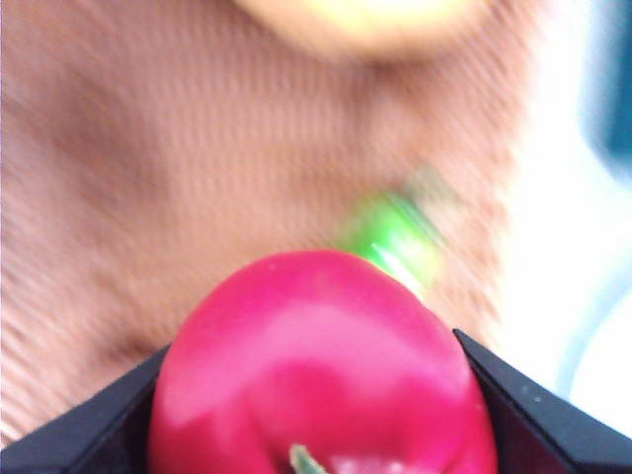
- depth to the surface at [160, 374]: 95 millimetres
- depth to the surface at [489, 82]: 191 millimetres
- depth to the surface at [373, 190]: 204 millimetres
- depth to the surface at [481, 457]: 83 millimetres
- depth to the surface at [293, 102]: 190 millimetres
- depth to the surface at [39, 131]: 158 millimetres
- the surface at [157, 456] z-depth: 82 millimetres
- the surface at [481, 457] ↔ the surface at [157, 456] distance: 59 millimetres
